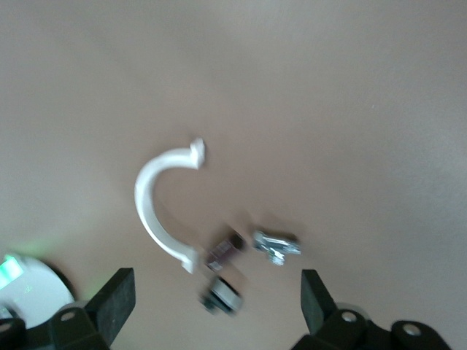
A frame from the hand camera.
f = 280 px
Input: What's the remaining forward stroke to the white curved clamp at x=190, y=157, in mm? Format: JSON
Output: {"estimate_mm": 206}
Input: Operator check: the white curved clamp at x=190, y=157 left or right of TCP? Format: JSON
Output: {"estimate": "left"}
